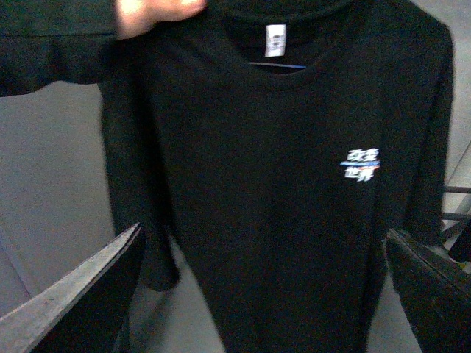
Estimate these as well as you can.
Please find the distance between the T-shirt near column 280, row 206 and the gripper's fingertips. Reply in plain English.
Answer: From the fingertips, the distance to the T-shirt near column 280, row 206 comes to 27.5 cm.
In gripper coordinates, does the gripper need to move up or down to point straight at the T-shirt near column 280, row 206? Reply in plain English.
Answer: For pointing at the T-shirt near column 280, row 206, the required vertical shift in the gripper's frame is down.
